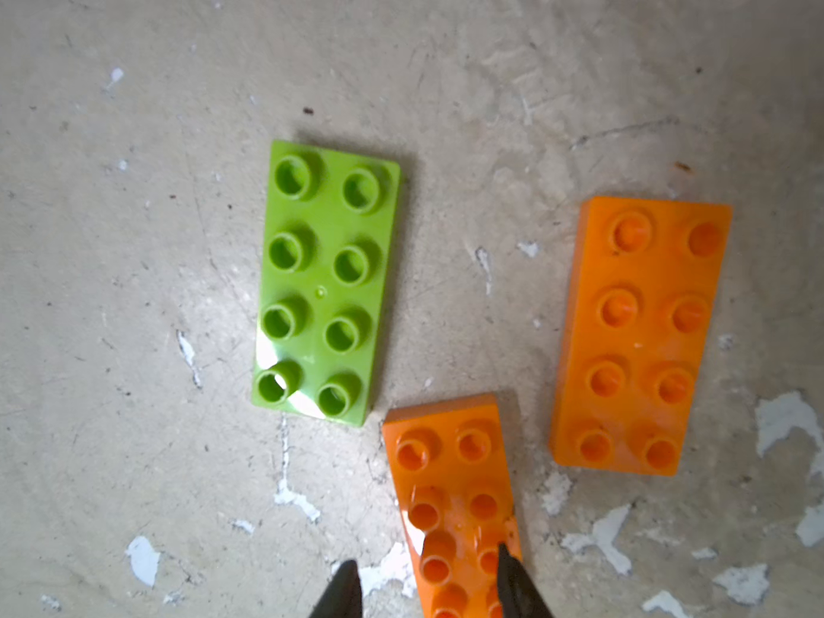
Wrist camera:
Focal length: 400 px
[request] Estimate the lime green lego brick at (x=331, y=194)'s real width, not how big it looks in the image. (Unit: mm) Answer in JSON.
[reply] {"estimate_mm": 31}
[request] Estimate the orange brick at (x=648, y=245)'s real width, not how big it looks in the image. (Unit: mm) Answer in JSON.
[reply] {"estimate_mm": 33}
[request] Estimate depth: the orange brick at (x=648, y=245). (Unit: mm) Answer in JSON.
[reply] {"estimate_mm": 93}
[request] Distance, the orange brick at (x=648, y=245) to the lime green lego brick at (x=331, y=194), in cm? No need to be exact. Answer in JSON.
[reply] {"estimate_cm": 8}
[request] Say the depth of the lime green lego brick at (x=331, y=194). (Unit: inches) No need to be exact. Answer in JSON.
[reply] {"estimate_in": 4}
